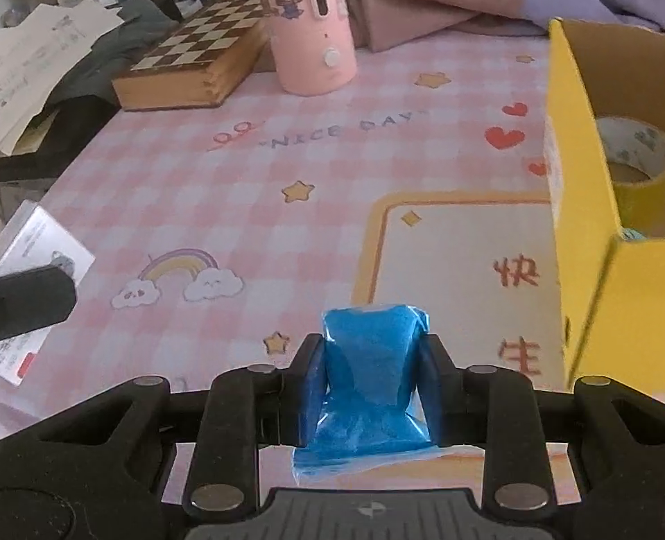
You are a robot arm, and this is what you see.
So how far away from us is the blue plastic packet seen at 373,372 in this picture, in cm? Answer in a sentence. The blue plastic packet seen at 373,372 is at a depth of 13.6 centimeters.
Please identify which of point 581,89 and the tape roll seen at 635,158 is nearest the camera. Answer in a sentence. Of point 581,89 and the tape roll seen at 635,158, the shallower in depth is point 581,89.
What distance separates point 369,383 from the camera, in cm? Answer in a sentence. From where the picture was taken, point 369,383 is about 13.6 centimeters away.
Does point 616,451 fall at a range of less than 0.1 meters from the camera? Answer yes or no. Yes.
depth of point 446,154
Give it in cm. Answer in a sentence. The depth of point 446,154 is 41.7 centimeters.
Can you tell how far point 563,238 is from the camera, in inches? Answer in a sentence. Relative to the camera, point 563,238 sits at a depth of 11.6 inches.
